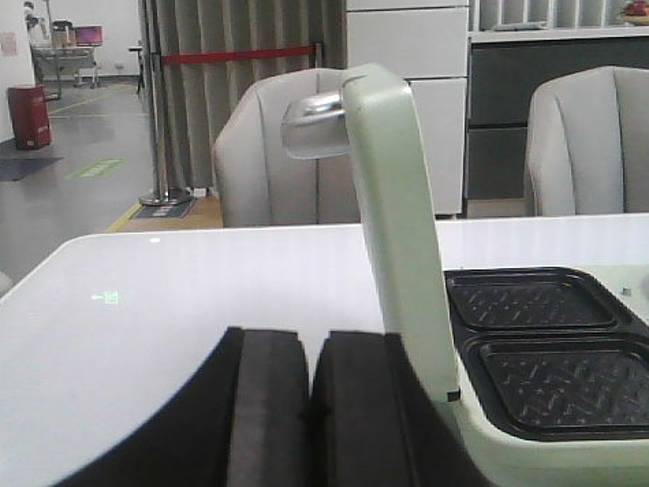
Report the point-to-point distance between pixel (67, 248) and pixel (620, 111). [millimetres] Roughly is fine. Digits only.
1109
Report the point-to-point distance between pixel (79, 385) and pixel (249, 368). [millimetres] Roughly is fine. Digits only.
486
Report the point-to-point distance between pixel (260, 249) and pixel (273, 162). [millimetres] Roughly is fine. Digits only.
791
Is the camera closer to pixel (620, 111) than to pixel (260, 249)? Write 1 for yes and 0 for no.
0
